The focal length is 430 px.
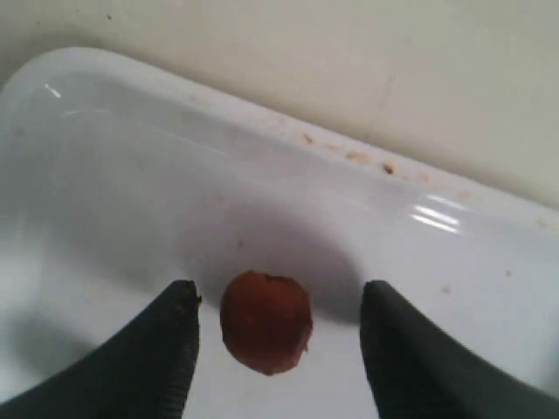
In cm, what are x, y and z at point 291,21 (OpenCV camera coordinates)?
(0.4, -4.6, 11.6)

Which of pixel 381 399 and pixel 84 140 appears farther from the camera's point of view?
pixel 84 140

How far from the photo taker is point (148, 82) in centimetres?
11.8

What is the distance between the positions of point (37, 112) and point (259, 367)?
9.5cm

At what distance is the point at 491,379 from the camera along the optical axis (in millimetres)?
72

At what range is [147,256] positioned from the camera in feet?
0.44

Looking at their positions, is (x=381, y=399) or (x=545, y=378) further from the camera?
(x=545, y=378)

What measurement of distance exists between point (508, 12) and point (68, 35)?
11.9 centimetres

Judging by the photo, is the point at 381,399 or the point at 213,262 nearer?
the point at 381,399

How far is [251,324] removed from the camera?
0.11 metres

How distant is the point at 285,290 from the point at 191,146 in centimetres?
4.9

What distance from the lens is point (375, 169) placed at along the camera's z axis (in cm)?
11.2

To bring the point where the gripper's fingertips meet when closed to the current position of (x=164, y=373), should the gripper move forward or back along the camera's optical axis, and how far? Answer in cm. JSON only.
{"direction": "back", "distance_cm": 3.1}

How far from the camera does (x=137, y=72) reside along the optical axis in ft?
0.39

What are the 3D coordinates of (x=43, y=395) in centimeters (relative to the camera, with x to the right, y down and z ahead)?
(-3.5, 3.1, 6.6)

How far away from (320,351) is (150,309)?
0.06 m

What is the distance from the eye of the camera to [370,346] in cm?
10.9

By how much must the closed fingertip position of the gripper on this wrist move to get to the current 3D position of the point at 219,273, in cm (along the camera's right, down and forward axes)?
(-1.9, -0.9, 1.1)

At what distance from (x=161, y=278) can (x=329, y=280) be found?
52mm

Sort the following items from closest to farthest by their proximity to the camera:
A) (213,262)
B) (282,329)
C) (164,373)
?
(164,373) → (282,329) → (213,262)

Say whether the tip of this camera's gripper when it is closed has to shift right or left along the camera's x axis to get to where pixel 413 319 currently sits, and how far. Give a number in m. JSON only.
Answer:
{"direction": "right", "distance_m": 0.028}

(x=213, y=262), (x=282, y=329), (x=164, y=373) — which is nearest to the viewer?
(x=164, y=373)

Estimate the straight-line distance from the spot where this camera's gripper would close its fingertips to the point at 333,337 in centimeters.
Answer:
2.1

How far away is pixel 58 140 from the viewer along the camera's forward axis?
129 millimetres

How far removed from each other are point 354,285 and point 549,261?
5.2 cm

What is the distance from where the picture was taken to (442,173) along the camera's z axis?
11.2 centimetres

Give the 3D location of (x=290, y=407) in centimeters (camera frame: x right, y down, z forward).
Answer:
(0.4, 6.8, 13.7)
